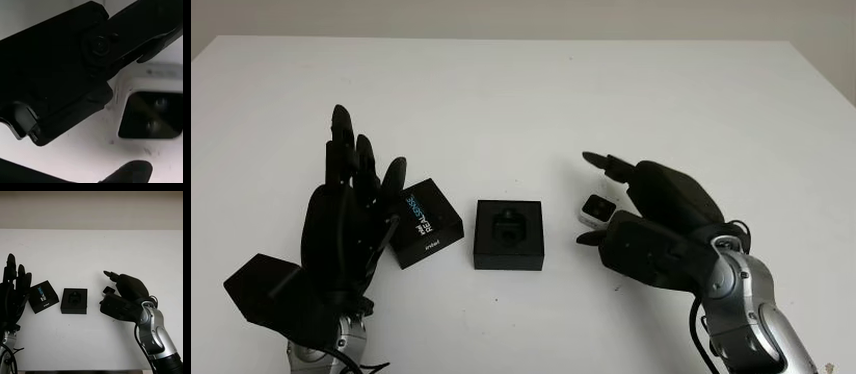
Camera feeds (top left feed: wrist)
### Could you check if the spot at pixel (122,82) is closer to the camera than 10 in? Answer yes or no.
yes

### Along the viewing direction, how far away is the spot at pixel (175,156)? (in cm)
Looks like 24.6 cm.

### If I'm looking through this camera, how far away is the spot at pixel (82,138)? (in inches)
It's roughly 8.8 in from the lens.

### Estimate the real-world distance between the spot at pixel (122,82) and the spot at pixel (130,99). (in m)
Around 0.012 m.

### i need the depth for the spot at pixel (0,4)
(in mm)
Somewhere near 159 mm.

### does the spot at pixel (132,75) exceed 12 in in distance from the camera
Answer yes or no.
no

